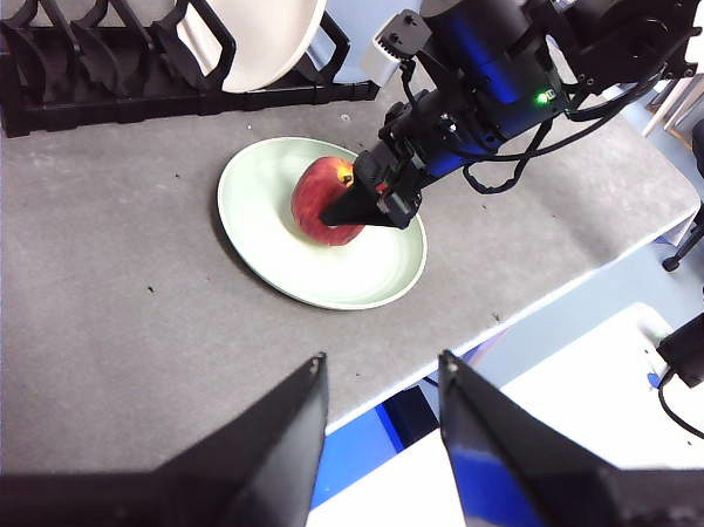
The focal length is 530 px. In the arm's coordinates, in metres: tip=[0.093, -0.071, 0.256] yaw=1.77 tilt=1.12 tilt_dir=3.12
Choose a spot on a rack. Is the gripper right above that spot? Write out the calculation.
Rack: at (70, 50)
Spot straight below the gripper: below the picture
Gap right in the picture ≈ -0.186 m
Gap up in the picture ≈ 0.333 m
Picture right, in the arm's axes = (cos(yaw), sin(yaw)) = (cos(1.77), sin(1.77)) = (-0.198, 0.980)
Picture up, in the arm's axes = (-sin(yaw), cos(yaw)) = (-0.980, -0.198)
Move = gap right × picture right + gap up × picture up = -0.186 × (-0.198, 0.980) + 0.333 × (-0.980, -0.198) = (-0.290, -0.248) m
Target = tip + move = (0.093, -0.071) + (-0.290, -0.248) = (-0.197, -0.319) m
Distance to move = √((-0.290)² + (-0.248)²) = 0.382 m
Lined up (within 0.02 m)? 0.382 ≥ 0.02, so no
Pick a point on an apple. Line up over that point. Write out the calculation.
Apple: at (325, 198)
Spot straight below the gripper: below the picture
Gap right in the picture ≈ 0.029 m
Gap up in the picture ≈ 0.259 m
Picture right, in the arm's axes = (cos(yaw), sin(yaw)) = (cos(1.77), sin(1.77)) = (-0.198, 0.980)
Picture up, in the arm's axes = (-sin(yaw), cos(yaw)) = (-0.980, -0.198)
Move = gap right × picture right + gap up × picture up = 0.029 × (-0.198, 0.980) + 0.259 × (-0.980, -0.198) = (-0.260, -0.023) m
Target = tip + move = (0.093, -0.071) + (-0.260, -0.023) = (-0.167, -0.094) m
Distance to move = √((-0.260)² + (-0.023)²) = 0.261 m
Lined up before moving (within 0.02 m)? 0.261 ≥ 0.02, so no
